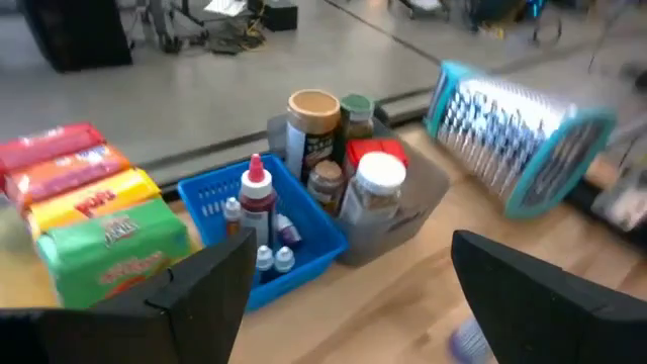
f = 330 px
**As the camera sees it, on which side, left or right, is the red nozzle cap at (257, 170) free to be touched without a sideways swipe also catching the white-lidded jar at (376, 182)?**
left

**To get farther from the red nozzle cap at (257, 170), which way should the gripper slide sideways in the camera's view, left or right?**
right

